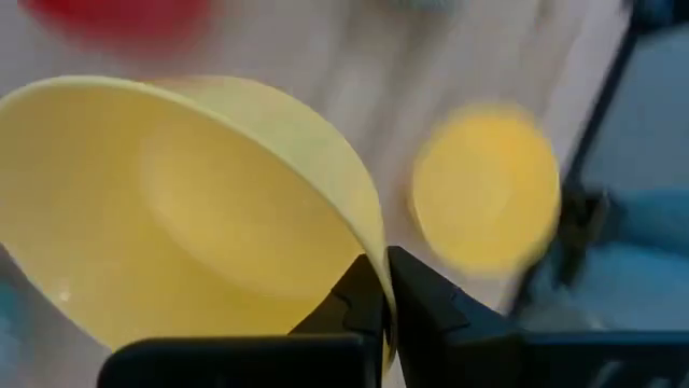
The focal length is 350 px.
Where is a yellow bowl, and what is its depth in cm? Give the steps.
Location: (484, 198)
Endpoints: (422, 233), (550, 149)
Size in the image = √((550 − 422)² + (233 − 149)²) = 153 px
Physical size ≈ 11.9 cm
Depth = focal length × physical size ÷ size in the image = 350 × 11.9 ÷ 153 = 27.2 cm
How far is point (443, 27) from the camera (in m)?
0.282
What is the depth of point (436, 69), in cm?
28.3
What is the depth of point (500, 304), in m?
0.308
